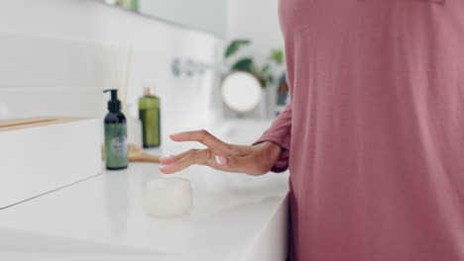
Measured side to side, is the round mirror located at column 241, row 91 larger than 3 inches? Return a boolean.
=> true
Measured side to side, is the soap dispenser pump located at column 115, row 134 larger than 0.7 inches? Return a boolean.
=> true
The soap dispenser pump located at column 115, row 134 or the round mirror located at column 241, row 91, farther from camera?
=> round mirror
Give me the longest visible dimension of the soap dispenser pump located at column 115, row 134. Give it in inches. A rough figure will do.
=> 7
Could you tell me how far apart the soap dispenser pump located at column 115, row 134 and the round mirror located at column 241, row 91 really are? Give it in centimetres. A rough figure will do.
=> 121
